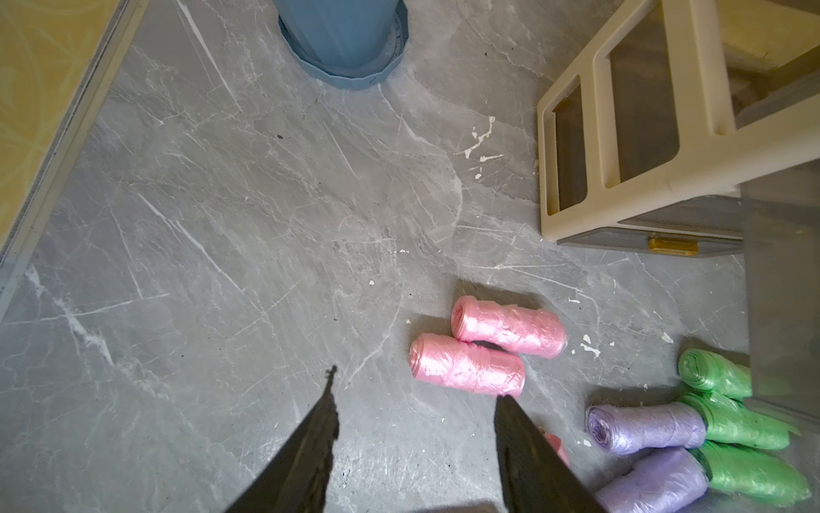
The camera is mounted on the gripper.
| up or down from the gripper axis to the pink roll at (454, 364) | down |
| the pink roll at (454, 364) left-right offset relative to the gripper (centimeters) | right: 3.6 |
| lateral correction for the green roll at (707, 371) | right |
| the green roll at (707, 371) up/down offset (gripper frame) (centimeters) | down: 14.6 |
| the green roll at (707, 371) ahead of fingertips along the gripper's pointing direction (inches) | 5.7 |
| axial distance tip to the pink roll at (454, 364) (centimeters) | 11.5 |
